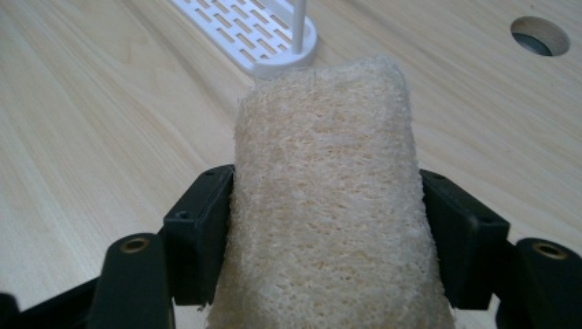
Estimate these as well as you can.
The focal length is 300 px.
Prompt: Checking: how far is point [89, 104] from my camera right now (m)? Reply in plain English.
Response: The depth of point [89, 104] is 0.21 meters.

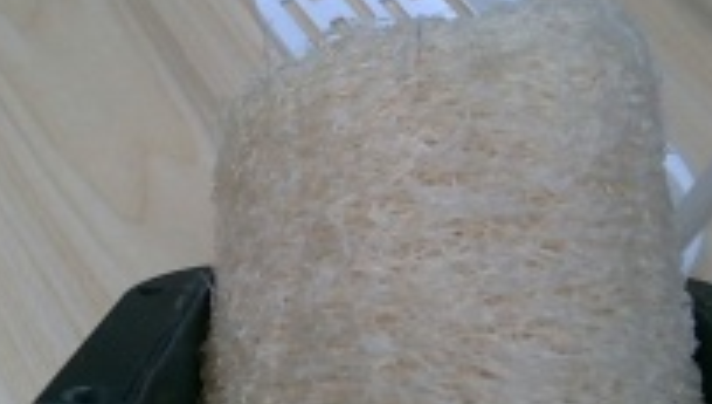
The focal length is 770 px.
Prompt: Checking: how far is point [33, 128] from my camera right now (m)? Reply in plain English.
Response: The depth of point [33, 128] is 0.22 meters.

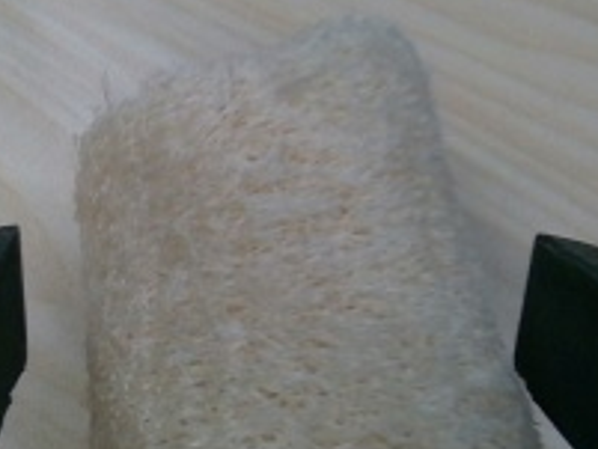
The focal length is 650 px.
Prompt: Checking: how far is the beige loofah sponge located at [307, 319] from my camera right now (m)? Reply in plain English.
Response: The depth of the beige loofah sponge located at [307, 319] is 0.07 meters.

